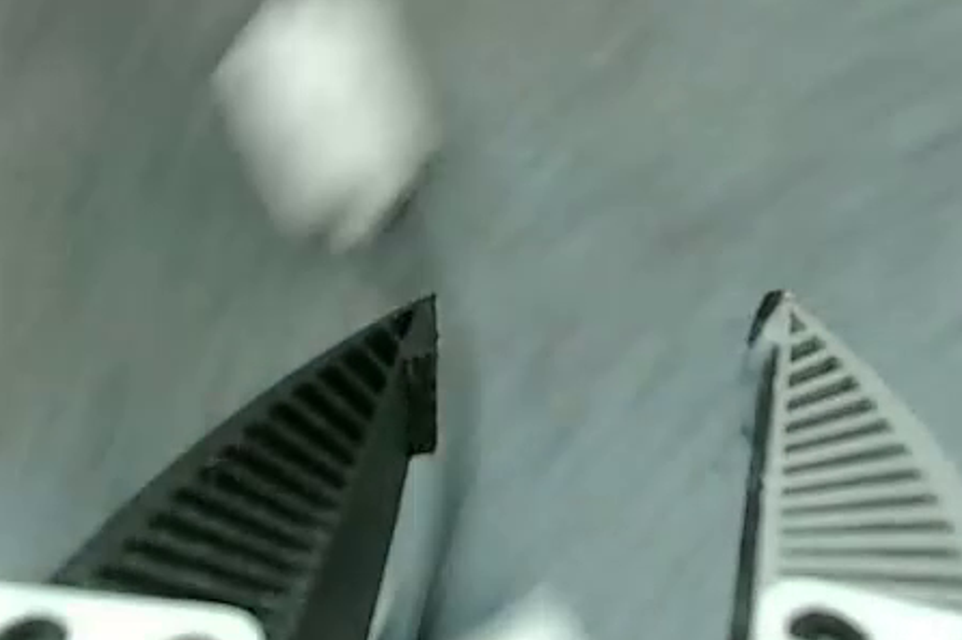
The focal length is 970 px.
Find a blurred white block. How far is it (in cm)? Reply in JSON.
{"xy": [324, 100], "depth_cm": 22.1}
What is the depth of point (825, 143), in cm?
20.7
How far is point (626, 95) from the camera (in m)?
0.22
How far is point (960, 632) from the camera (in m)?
0.07
